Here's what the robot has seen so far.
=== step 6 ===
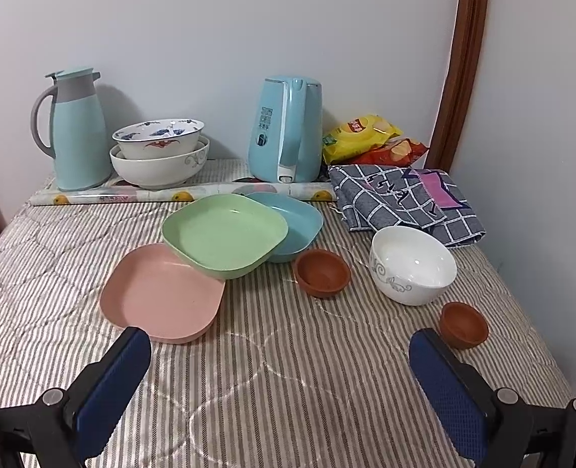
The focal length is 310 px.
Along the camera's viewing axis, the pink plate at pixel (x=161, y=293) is 0.352m out.
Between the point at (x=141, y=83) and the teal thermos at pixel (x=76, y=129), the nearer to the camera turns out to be the teal thermos at pixel (x=76, y=129).
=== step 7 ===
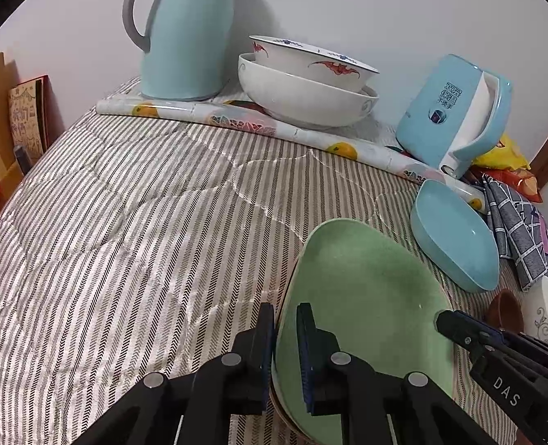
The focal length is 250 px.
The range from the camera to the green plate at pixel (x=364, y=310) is 0.151m.
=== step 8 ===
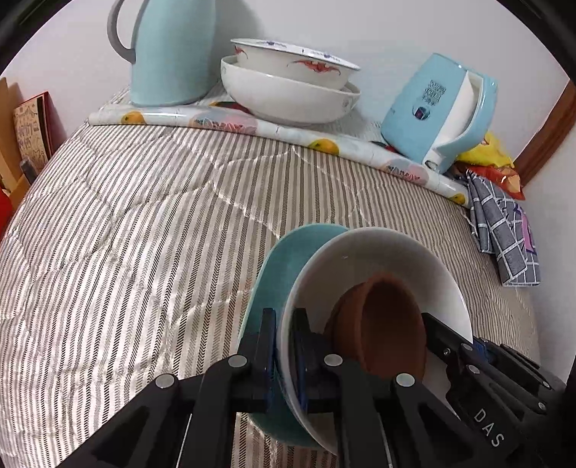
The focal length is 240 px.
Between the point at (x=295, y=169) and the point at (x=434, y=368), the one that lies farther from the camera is the point at (x=295, y=169).
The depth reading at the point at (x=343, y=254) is 0.122m.
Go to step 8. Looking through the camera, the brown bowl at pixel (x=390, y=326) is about 0.122m away.
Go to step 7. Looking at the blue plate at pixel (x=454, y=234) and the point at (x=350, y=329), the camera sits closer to the point at (x=350, y=329).
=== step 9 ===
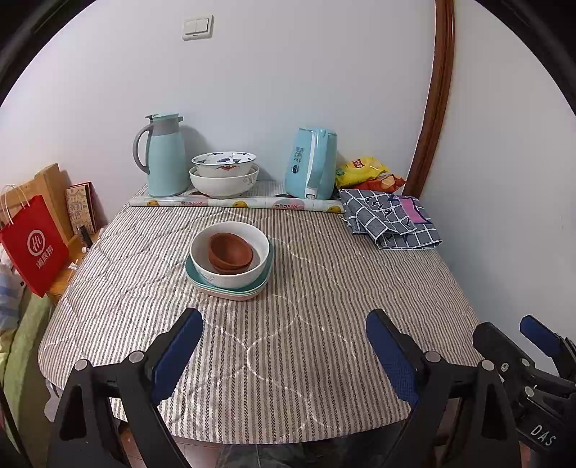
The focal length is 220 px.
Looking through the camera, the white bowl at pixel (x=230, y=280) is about 0.300m away.
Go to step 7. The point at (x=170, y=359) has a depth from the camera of 0.125m.
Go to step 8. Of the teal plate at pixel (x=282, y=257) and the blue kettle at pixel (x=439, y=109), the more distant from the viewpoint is the blue kettle.
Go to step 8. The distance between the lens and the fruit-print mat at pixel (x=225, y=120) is 0.245m.
